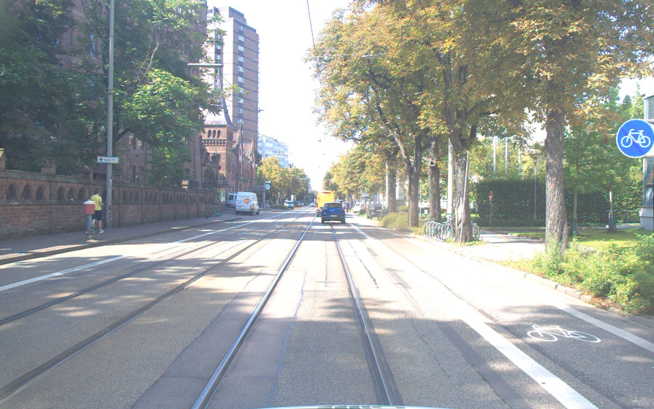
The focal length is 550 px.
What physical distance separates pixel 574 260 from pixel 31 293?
9.91m

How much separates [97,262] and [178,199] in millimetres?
26940

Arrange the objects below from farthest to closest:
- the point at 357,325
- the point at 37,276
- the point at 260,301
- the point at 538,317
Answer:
the point at 37,276 > the point at 260,301 > the point at 538,317 > the point at 357,325

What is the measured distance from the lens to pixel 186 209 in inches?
1653

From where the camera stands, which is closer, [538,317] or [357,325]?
[357,325]

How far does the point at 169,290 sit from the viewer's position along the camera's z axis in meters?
9.24

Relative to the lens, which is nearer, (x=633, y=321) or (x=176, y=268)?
(x=633, y=321)

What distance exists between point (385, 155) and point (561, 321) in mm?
39678

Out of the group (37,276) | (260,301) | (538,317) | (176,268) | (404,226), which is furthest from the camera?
(404,226)

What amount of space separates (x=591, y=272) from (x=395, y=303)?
3.75 m

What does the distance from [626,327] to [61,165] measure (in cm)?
2448

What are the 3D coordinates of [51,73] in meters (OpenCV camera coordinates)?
(-11.36, -4.93, 22.24)

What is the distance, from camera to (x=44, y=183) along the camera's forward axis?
20.7 meters

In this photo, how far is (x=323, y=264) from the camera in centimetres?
1338

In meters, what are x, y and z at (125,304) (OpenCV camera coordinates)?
(-2.98, 1.42, 7.92)

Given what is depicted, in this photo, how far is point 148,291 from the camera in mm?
9149

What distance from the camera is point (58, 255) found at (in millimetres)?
15694

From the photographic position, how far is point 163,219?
116 feet

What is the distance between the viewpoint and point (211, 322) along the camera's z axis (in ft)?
22.4

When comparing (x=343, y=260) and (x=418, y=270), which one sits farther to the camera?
(x=343, y=260)

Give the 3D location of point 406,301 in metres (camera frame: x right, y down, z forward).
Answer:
(1.15, 1.49, 8.54)

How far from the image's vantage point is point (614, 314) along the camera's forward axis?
826cm

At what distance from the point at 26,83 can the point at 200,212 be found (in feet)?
90.5
